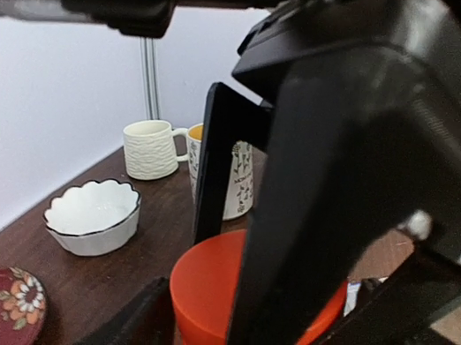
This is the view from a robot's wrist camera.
What's the horizontal offset of the white scalloped bowl seen at (91, 221) from the tool tip in this view? Don't use digits.
Two hundred forty-nine millimetres left
how far forward must the claw go to be level with the white scalloped bowl seen at (91, 221)
Don't use digits.
Two hundred twenty-two millimetres
Approach-axis distance from fingertips to the cream mug seen at (150, 153), please. Don't use digits.
Three hundred sixty-eight millimetres
What lateral correction lines the TCP up with the cream mug seen at (150, 153)? Don't use digits.
One hundred ninety-seven millimetres left
